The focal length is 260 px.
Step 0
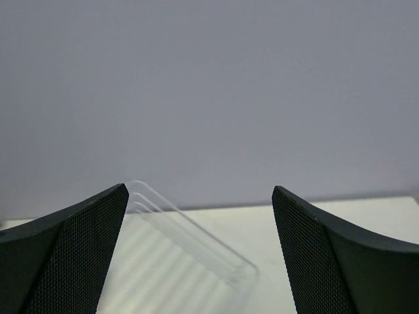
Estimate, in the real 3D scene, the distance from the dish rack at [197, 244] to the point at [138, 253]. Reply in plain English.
The actual distance between the dish rack at [197, 244] and the point at [138, 253] is close to 0.127 m.
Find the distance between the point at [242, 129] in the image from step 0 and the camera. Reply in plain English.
The point at [242, 129] in the image from step 0 appears at a camera distance of 0.443 m.
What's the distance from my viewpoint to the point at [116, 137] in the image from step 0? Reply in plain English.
The z-distance from the camera to the point at [116, 137] in the image from step 0 is 0.410 m.
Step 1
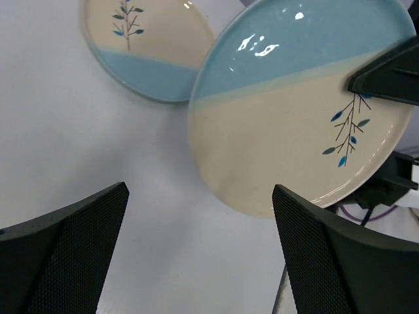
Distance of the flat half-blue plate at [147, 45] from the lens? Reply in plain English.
The image puts the flat half-blue plate at [147, 45] at a depth of 0.359 m.
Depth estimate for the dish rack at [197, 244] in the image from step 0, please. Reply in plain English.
The depth of the dish rack at [197, 244] in the image from step 0 is 0.573 m.
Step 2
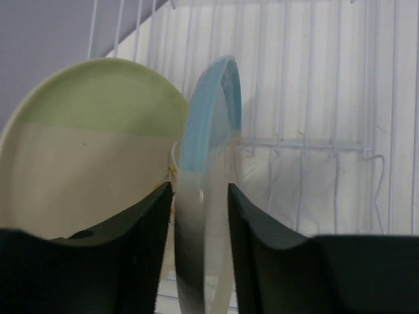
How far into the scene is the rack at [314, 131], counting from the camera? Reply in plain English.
The rack at [314, 131] sits 0.306 m from the camera.
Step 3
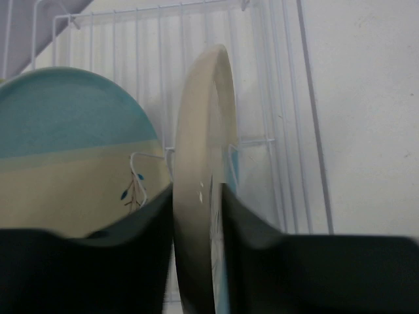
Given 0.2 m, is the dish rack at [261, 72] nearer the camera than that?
nope
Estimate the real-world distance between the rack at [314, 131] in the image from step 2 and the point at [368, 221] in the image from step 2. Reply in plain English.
The 3D distance between the rack at [314, 131] in the image from step 2 and the point at [368, 221] in the image from step 2 comes to 0.118 m.
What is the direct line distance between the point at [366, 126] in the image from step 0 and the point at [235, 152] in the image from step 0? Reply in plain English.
The distance separating the point at [366, 126] in the image from step 0 and the point at [235, 152] in the image from step 0 is roughly 0.260 m.
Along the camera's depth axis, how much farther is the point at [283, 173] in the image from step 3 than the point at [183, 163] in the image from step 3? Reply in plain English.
The camera's distance to the point at [283, 173] in the image from step 3 is greater than its distance to the point at [183, 163] in the image from step 3 by 0.201 m.
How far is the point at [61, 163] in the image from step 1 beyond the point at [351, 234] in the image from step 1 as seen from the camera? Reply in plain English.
Measured from the camera, the point at [61, 163] in the image from step 1 sits behind the point at [351, 234] in the image from step 1 by 0.190 m.
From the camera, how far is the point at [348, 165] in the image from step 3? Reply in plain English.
The image puts the point at [348, 165] in the image from step 3 at a depth of 0.304 m.
